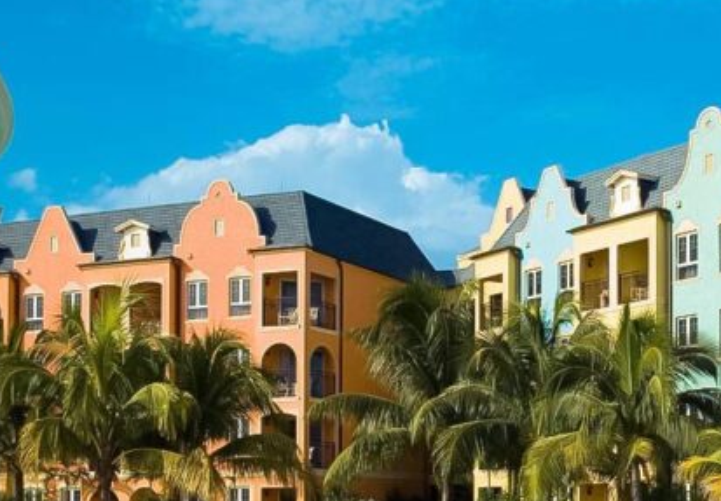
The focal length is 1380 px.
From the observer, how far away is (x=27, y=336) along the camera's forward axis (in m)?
54.0

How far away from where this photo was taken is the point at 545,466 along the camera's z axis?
1123 inches

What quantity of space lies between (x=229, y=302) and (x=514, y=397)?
17.1 metres

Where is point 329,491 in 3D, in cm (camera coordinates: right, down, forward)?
(-89, 696, 3987)

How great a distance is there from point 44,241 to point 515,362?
84.6 ft

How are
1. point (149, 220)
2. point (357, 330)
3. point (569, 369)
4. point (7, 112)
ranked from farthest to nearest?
point (149, 220)
point (357, 330)
point (569, 369)
point (7, 112)

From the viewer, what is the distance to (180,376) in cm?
3669

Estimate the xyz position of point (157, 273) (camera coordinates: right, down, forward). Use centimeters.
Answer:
(-705, 85, 5004)

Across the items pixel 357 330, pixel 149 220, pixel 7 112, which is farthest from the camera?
pixel 149 220

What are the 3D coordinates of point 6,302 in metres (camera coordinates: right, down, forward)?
(-13.14, 2.03, 53.83)

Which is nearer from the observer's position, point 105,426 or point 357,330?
point 105,426

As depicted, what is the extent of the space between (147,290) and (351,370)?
7.87 m

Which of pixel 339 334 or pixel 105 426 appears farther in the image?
pixel 339 334

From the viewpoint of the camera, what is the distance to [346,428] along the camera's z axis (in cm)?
4715

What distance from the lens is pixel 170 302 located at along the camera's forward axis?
49.7 metres

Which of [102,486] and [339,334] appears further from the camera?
[339,334]

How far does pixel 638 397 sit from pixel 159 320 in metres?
24.3

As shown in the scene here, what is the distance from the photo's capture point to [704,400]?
31.2m

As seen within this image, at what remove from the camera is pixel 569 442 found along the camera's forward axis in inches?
1117

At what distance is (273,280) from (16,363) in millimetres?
12948

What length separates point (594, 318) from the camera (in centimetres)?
3506

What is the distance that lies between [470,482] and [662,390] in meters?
16.0

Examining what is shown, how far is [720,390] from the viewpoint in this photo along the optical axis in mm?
36010
